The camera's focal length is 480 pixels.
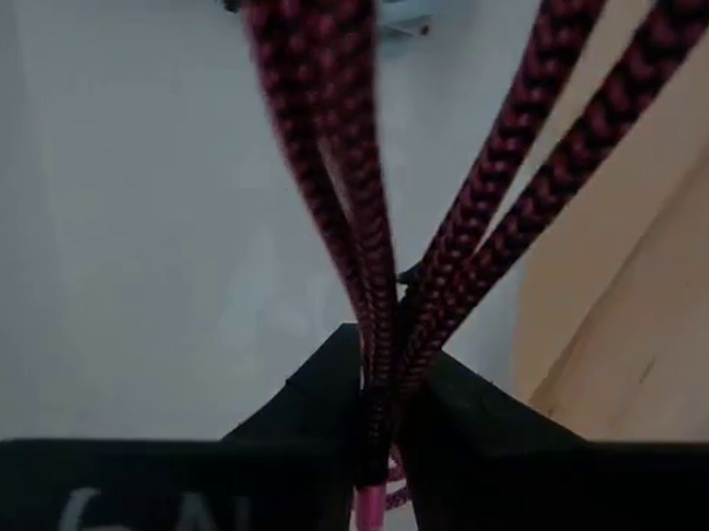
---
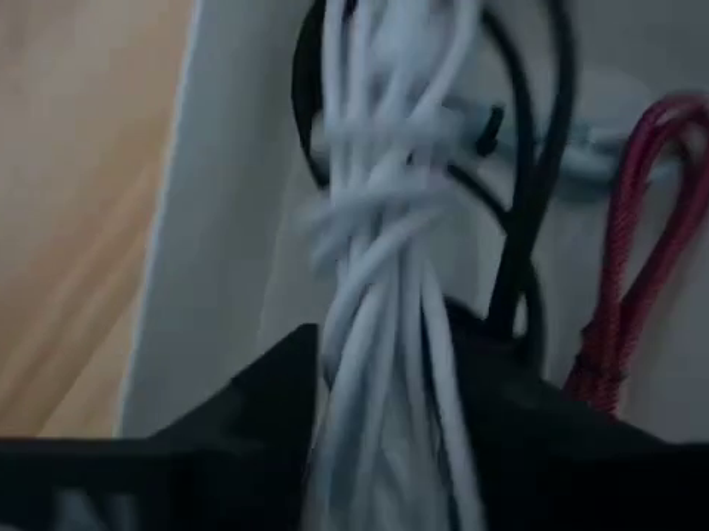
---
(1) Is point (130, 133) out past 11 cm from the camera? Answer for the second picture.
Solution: Yes.
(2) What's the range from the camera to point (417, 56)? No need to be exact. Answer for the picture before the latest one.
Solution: 14 cm.
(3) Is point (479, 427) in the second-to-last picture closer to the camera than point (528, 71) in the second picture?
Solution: Yes.
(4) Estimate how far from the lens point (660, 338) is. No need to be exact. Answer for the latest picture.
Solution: 15 cm.
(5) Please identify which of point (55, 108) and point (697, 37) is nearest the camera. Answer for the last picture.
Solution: Point (697, 37).
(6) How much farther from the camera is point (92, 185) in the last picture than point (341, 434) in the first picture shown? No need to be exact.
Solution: 11 cm.
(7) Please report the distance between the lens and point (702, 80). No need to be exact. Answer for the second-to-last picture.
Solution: 15 cm.
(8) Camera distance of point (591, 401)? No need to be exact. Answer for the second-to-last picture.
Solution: 18 cm.
